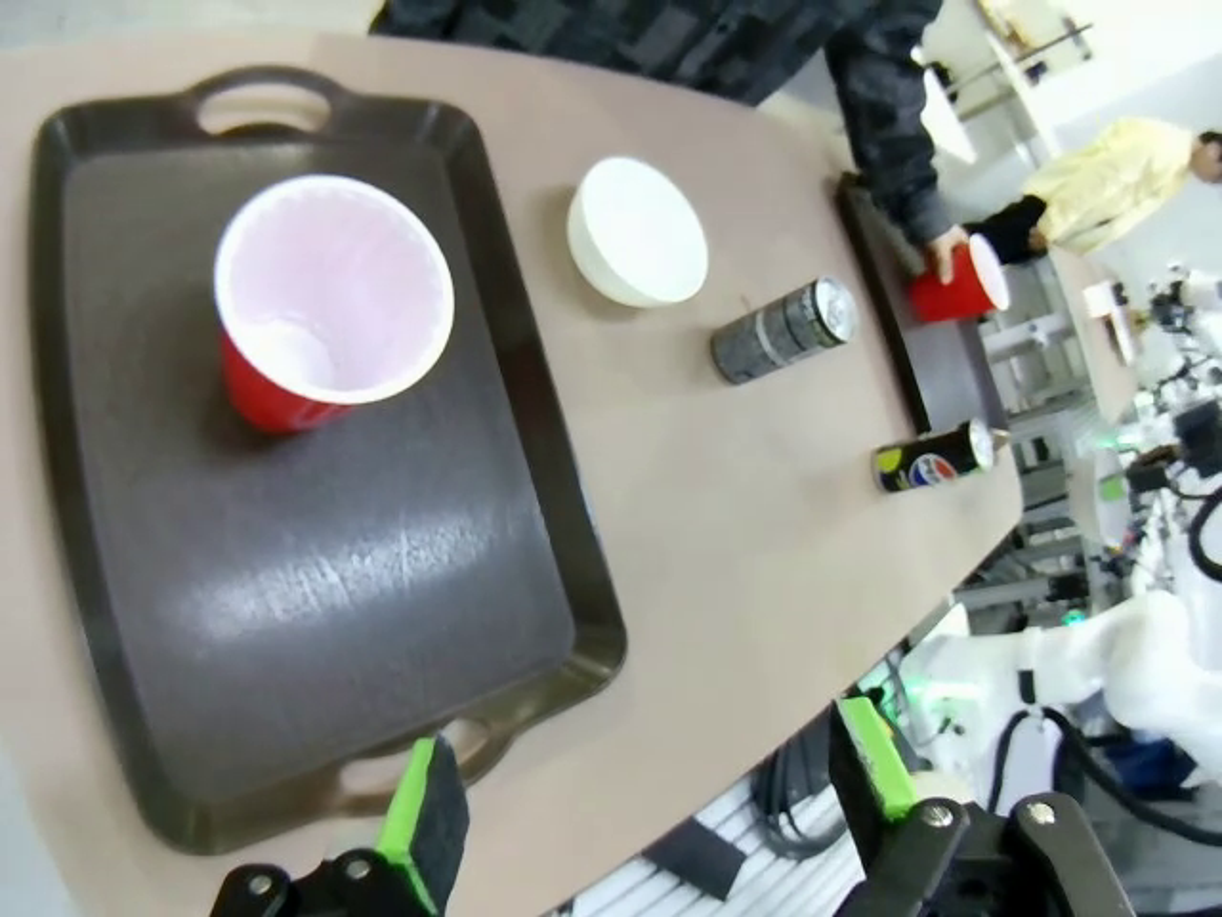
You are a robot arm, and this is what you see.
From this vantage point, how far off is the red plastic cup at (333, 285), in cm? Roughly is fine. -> 31 cm.
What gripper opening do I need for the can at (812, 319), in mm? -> 47 mm.
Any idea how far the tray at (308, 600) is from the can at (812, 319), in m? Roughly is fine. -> 0.39 m.
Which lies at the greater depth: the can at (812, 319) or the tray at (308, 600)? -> The can.
